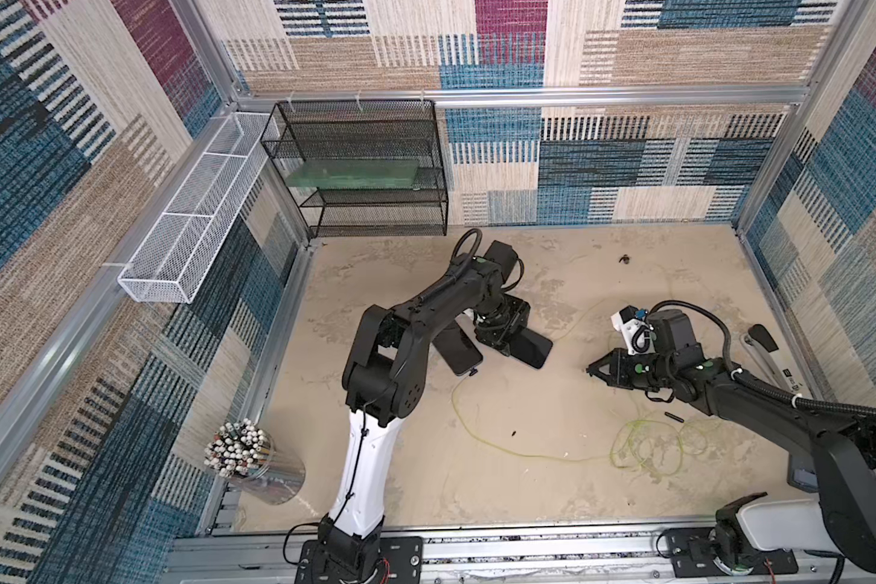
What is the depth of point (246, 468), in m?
0.69
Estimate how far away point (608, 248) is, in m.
1.20
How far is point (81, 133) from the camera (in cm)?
61.4
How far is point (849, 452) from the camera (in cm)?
44.3
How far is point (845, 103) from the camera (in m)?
0.89
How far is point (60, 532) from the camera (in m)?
0.58
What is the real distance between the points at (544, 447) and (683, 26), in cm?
84.1
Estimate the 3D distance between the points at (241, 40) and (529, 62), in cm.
55.4
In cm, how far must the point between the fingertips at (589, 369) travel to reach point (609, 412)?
10.9
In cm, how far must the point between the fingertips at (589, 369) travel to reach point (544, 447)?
17.1
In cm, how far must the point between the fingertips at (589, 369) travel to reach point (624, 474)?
19.7
